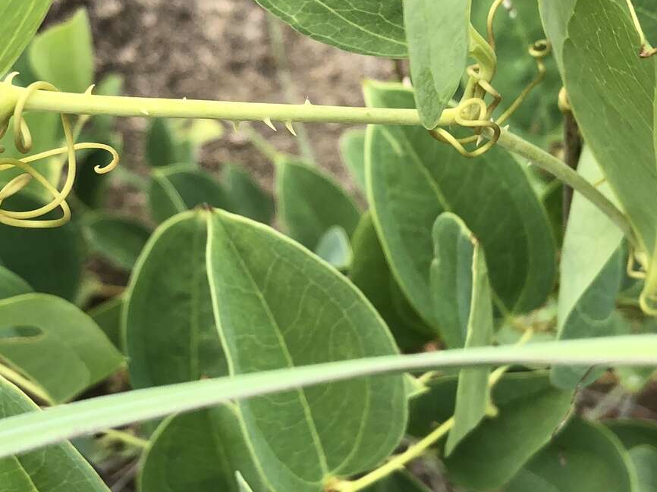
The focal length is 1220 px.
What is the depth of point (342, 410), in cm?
23.1
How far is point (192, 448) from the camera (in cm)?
24.9
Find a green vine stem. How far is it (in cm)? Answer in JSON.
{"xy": [287, 117], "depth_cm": 17.6}
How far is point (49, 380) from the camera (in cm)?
27.0
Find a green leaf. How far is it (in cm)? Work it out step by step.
Position in the image: (292, 335)
Edge pixels: (239, 217), (345, 471)
Apparent size = √((345 - 239)² + (471 - 217)²) = 275 px
Actual size ≈ 5.1 cm
Depth = focal length × actual size / apparent size = 1220 × 5.1 / 275 = 22.6 cm
